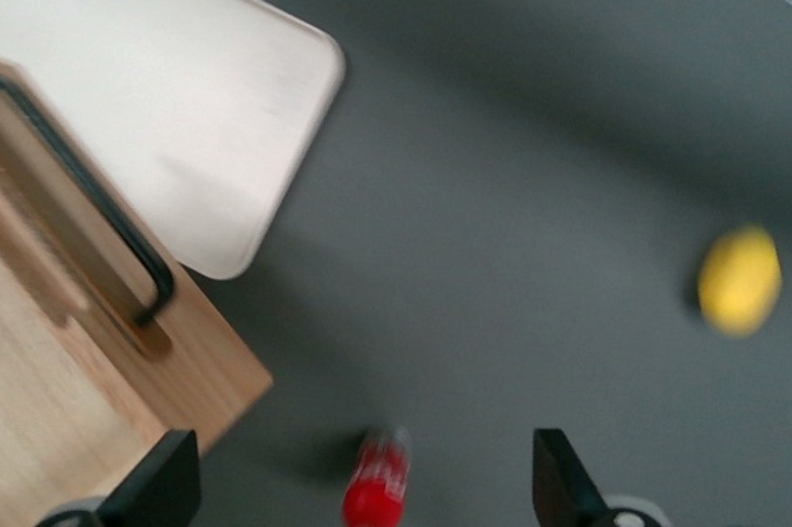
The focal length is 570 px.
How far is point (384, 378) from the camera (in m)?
0.58
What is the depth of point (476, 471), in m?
0.59
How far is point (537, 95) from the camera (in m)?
0.55
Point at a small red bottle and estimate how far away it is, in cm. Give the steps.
Pixel: (376, 502)
Opposite edges: (344, 495), (403, 515)
Apparent size = √((403 − 344)² + (515 − 495)²) = 62 px
Actual size ≈ 5.2 cm
Depth = focal length × actual size ÷ apparent size = 570 × 5.2 ÷ 62 = 47.8 cm
